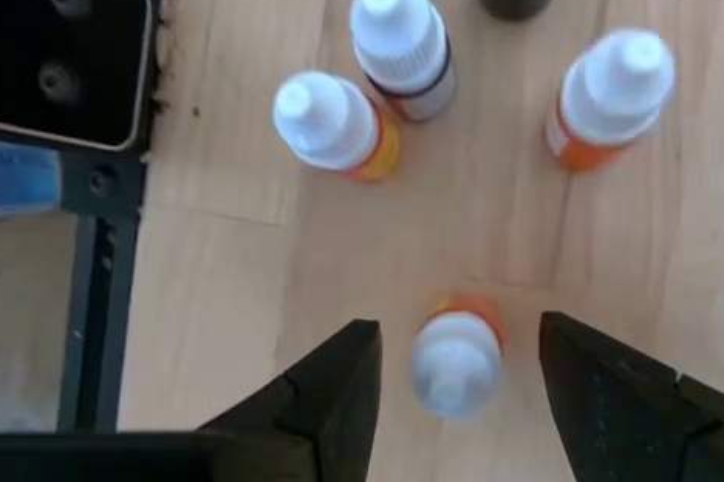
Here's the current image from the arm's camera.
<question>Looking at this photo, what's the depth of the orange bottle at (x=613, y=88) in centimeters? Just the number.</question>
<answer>7.7</answer>
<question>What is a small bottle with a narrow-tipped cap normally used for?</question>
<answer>It is normally used to hold a liquid and dispense it in small amounts.</answer>
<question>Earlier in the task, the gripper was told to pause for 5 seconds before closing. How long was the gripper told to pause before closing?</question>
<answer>5 seconds</answer>
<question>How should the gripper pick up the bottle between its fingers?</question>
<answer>Gently, keeping it upright</answer>
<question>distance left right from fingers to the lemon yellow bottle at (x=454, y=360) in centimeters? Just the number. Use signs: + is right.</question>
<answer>-0.3</answer>
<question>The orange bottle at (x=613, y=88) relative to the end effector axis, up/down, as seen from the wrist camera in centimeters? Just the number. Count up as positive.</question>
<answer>5.1</answer>
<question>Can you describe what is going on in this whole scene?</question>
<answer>Several small white-capped bottles, some with orange or yellow on them, stand on a light wooden surface. Two black gripper fingers reach in from the bottom, with one bottle between them. Part of a black frame or piece of equipment is visible on the left.</answer>
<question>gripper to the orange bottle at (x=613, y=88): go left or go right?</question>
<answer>right</answer>
